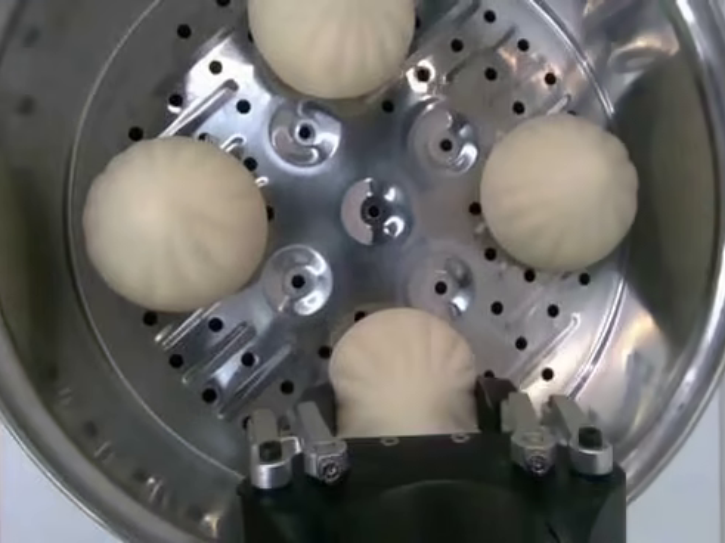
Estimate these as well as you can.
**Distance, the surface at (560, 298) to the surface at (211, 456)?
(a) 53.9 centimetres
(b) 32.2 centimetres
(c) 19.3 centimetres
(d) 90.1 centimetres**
c

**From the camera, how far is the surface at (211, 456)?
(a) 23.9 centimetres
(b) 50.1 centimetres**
a

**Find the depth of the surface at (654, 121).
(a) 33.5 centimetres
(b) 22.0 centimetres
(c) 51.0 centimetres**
b

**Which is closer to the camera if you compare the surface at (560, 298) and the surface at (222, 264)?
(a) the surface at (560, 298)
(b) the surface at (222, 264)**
b

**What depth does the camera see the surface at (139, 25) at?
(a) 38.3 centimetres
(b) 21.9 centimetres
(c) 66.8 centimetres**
b

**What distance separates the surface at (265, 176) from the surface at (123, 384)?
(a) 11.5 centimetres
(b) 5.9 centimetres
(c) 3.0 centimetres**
a

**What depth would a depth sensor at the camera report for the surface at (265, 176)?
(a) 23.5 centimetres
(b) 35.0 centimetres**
a

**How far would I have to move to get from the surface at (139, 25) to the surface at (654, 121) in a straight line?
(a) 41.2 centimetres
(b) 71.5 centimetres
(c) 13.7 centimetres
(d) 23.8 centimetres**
d

